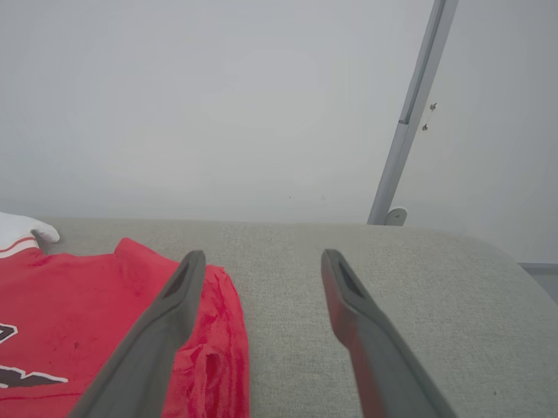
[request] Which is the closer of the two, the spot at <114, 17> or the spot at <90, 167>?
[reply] the spot at <114, 17>
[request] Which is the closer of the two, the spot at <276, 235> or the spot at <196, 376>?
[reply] the spot at <196, 376>
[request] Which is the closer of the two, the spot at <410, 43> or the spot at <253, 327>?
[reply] the spot at <253, 327>
